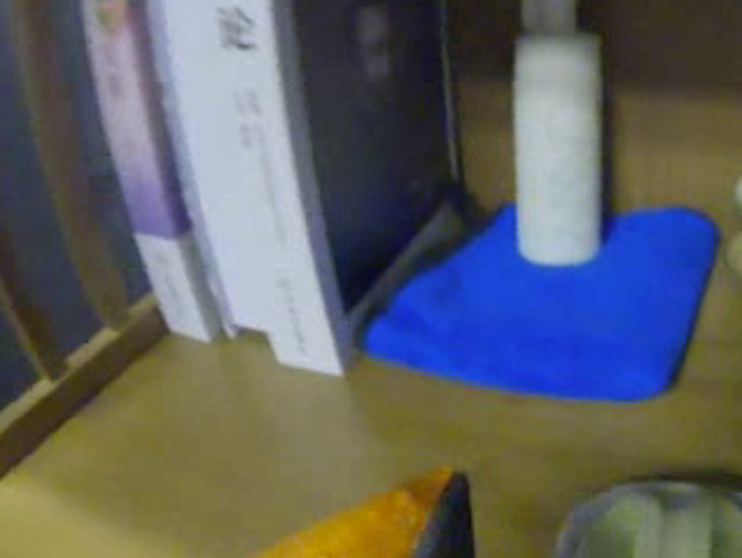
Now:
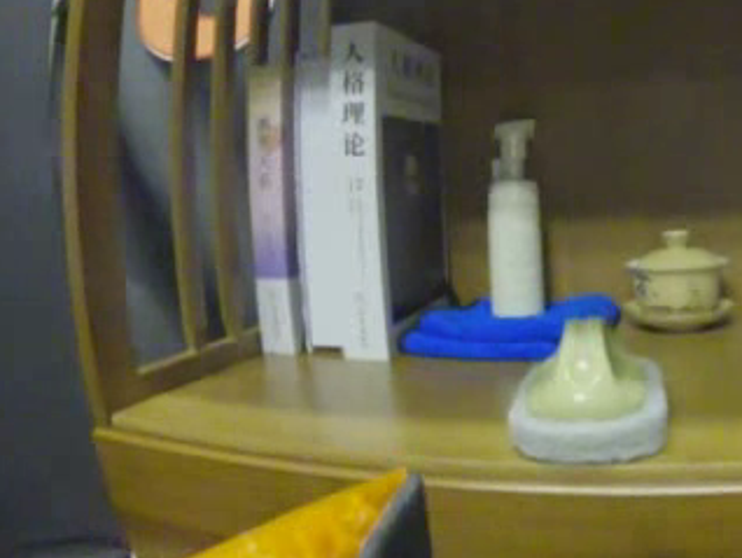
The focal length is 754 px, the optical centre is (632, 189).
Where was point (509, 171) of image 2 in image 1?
[551, 20]
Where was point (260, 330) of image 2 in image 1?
[155, 303]
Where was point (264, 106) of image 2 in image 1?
out of view
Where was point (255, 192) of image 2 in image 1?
[105, 99]
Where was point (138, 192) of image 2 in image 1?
out of view
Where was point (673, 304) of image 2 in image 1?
out of view
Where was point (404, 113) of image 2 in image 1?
out of view
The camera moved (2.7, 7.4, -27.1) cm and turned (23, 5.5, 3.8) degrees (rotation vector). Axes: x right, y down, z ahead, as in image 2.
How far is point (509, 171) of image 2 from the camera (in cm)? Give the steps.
In image 1: (551, 20)
Lens distortion: too large to triangulate
Depth by eye ≈ 63.2 cm
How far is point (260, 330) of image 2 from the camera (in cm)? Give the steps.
In image 1: (155, 303)
Lens distortion: too large to triangulate
Depth by eye ≈ 51.1 cm
